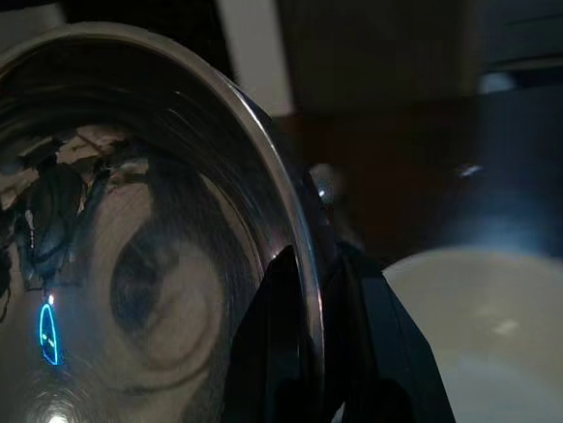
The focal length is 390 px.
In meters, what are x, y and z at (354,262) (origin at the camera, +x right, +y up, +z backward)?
(0.015, -0.011, -0.083)

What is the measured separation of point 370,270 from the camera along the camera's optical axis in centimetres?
8.2

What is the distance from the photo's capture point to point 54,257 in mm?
155

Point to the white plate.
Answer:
(485,346)

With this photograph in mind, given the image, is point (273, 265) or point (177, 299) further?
point (177, 299)

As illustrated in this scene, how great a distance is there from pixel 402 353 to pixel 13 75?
0.135 m

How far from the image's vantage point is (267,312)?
74mm

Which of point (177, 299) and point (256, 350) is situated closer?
point (256, 350)

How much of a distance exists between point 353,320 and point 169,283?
0.269 ft

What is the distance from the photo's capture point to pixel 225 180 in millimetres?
124

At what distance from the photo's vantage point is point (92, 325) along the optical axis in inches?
5.82

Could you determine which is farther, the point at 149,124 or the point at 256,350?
the point at 149,124

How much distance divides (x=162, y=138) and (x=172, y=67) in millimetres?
40

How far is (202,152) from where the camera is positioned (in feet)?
0.413

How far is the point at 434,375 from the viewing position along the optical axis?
67mm

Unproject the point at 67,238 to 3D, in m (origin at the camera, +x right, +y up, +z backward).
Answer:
(-0.086, -0.011, -0.154)

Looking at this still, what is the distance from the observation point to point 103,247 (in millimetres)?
149

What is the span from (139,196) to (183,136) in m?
0.032
